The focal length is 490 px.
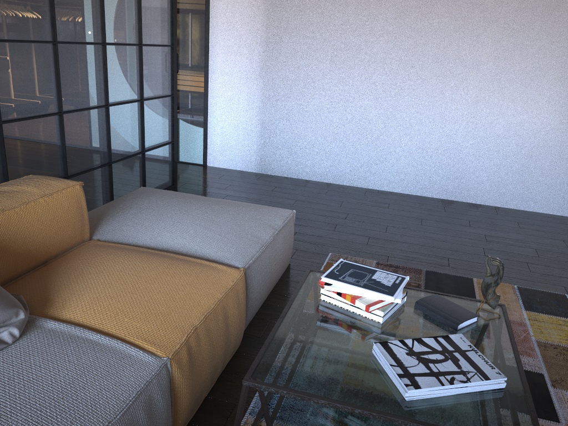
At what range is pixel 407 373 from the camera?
53.3 inches

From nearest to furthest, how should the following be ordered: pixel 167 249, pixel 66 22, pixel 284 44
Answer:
1. pixel 167 249
2. pixel 66 22
3. pixel 284 44

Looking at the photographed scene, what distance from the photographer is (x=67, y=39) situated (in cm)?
272

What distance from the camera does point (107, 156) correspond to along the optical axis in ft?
10.6

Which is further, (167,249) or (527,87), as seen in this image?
(527,87)

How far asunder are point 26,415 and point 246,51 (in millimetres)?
4101

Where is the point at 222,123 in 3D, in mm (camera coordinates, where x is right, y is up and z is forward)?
(-628, 936, 4991)

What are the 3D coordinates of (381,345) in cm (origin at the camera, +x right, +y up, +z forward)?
(29, -39, 147)

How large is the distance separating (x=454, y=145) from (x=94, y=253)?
135 inches

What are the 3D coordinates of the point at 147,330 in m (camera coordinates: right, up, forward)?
(-0.43, -0.36, 1.56)

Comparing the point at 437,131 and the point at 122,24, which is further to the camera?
the point at 437,131

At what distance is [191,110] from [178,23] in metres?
0.84

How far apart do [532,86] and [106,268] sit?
12.4ft

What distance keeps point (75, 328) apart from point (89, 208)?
1797 millimetres

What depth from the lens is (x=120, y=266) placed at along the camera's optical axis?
190 cm

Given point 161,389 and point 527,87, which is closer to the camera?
point 161,389

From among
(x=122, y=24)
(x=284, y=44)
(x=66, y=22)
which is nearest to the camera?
(x=66, y=22)

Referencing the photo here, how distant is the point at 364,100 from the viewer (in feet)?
14.9

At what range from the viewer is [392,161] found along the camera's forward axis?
4634 millimetres

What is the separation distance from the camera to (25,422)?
114 cm

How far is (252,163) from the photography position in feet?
16.5

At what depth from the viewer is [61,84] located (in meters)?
2.74

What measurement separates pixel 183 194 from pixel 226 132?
2.18m
